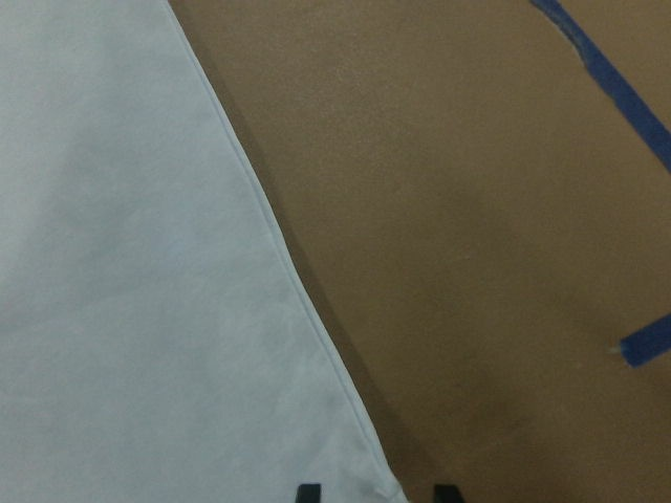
Estimate the true distance between the spot at pixel (429, 366) and the spot at pixel (170, 174). Report lengths in metres. No need to be exact. Just the number. 0.13
Could you work out the distance between the spot at pixel (575, 368) and the spot at pixel (135, 130) in metres? No need to be exact. Just the number. 0.20
Give the 3D distance separating the spot at pixel (80, 415) and the spot at pixel (344, 419). Report lengths in metres. No need to be exact. Just the number. 0.10
How far into the scene is the spot at pixel (135, 130), counting from the camera in metres? No need to be exact. Just the number. 0.22
How far is the spot at pixel (575, 368) from where the picture was taken in metres? No need to be exact. Just the number. 0.17
depth from camera for the spot at pixel (429, 366)
Report lengths in metres. No need to be exact. Just the number. 0.18
Give me the range from the camera to the spot at pixel (570, 101). Report lengths in metres. No need to be exact. Just the number. 0.20
Tell me how far into the scene the spot at pixel (80, 415) sits, measured from the camera. Report lengths in metres. No need to be exact. Just the number. 0.19
